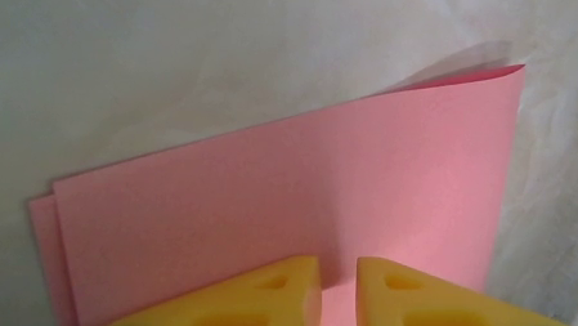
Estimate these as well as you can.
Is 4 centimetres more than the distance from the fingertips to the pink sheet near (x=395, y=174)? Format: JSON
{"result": true}
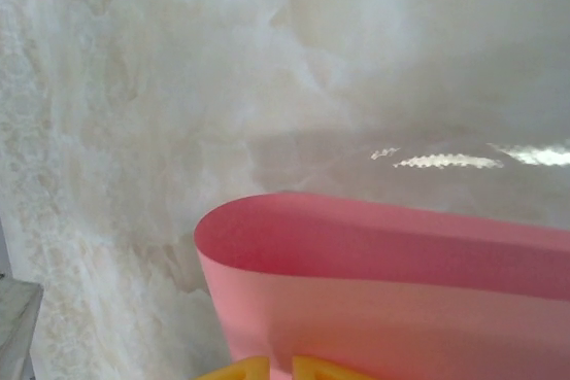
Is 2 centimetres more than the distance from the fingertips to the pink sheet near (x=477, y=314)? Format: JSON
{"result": false}
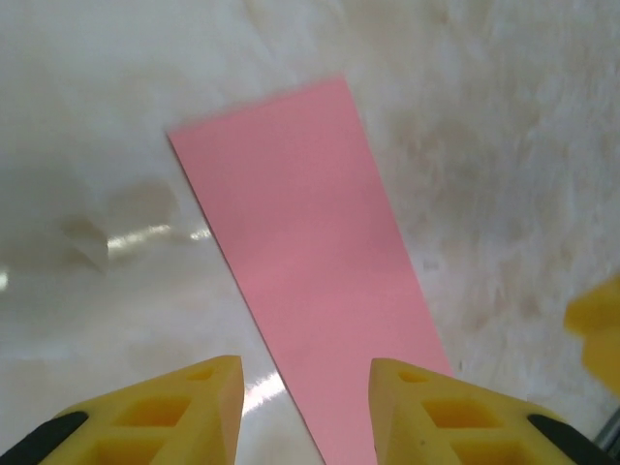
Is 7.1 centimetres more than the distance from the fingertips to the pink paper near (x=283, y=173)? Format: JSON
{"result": false}
